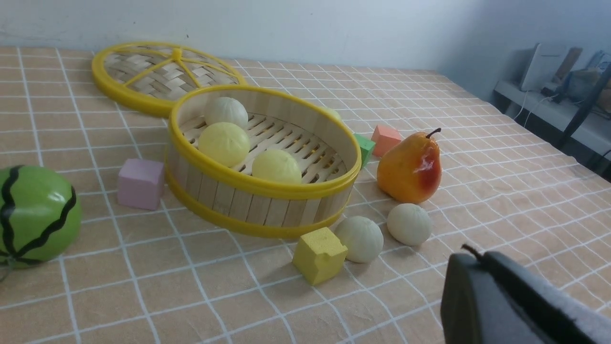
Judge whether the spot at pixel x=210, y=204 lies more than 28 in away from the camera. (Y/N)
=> N
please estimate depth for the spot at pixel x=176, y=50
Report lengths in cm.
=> roughly 64.4 cm
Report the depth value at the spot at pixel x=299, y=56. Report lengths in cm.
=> roughly 89.2 cm
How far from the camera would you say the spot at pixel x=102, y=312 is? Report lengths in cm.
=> roughly 32.0 cm
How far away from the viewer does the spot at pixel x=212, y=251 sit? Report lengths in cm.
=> roughly 40.1 cm
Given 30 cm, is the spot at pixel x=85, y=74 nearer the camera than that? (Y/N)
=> N
